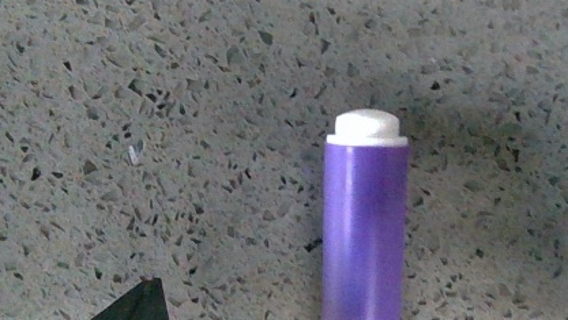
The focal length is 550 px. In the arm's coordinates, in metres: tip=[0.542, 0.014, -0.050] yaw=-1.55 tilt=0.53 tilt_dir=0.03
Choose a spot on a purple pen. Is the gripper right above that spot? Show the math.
Purple pen: pixel (365, 149)
Going straight down, the gripper lands at: (378, 301)
Gap right in the picture ≈ -0.002 m
Gap up in the picture ≈ 0.028 m
Picture right, in the arm's axes = (cos(yaw), sin(yaw)) = (cos(-1.55), sin(-1.55)) = (0.021, -1.000)
Picture up, in the arm's axes = (-sin(yaw), cos(yaw)) = (1.000, 0.021)
Move = gap right × picture right + gap up × picture up = -0.002 × (0.021, -1.000) + 0.028 × (1.000, 0.021) = (0.028, 0.003) m
New position = tip + move = (0.542, 0.014) + (0.028, 0.003) = (0.570, 0.017) m
Length of the move = √(0.028² + 0.003²) = 0.028 m
Lined up (within 0.02 m)? 0.028 ≥ 0.02, so no
